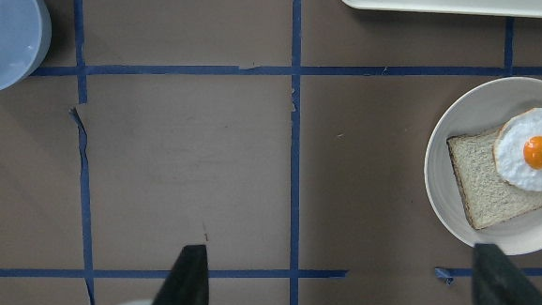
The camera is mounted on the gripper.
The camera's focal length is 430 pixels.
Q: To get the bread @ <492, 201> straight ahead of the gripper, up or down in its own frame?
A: Down.
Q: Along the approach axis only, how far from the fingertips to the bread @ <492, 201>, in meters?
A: 0.320 m.
